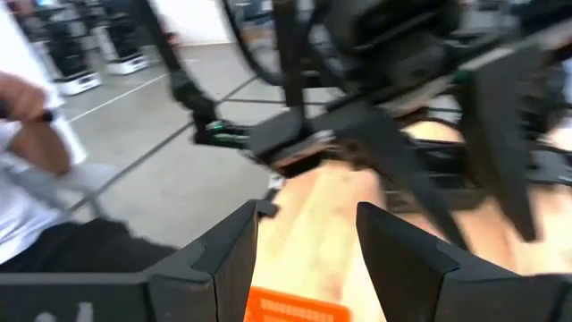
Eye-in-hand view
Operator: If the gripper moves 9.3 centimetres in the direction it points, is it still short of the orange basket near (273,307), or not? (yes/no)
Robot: yes
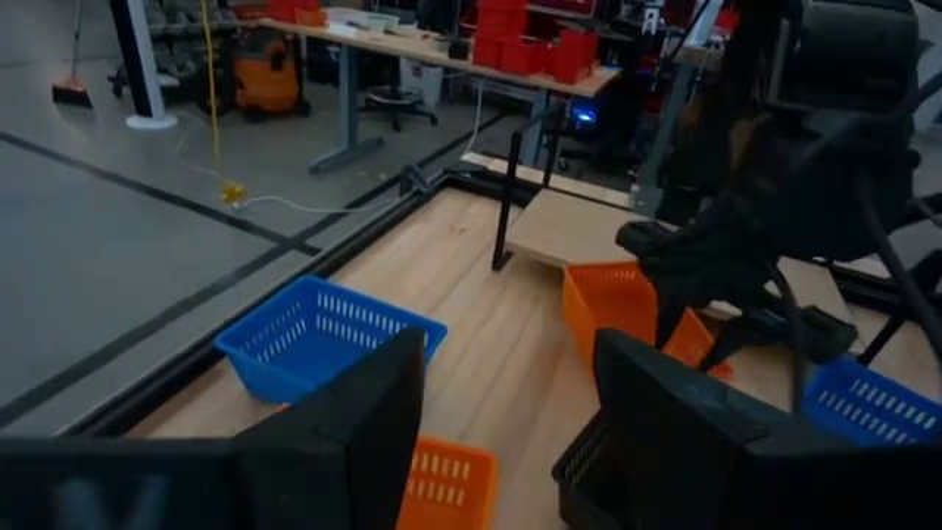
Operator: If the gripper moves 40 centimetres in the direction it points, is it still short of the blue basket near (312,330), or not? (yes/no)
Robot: no
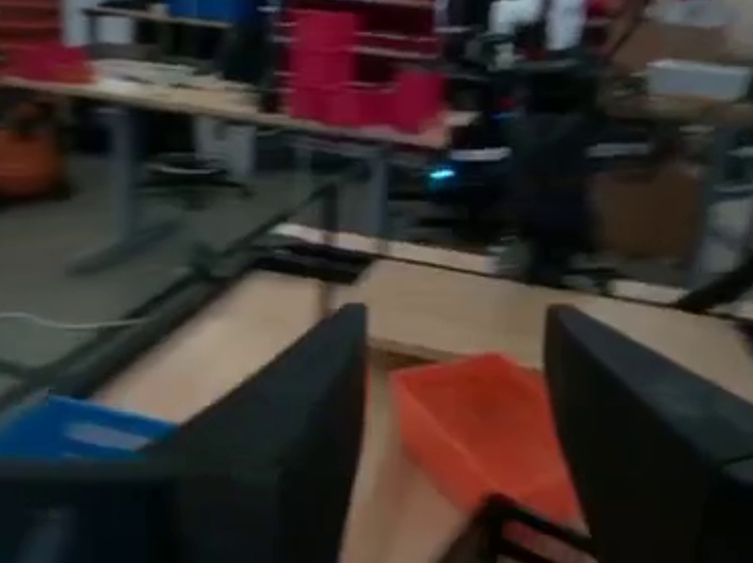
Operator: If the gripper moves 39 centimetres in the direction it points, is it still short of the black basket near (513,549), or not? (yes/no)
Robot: no
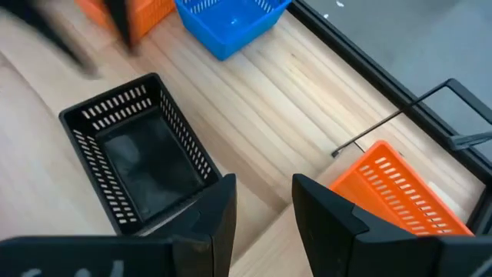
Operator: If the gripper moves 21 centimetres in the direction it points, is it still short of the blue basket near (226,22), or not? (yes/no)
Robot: yes
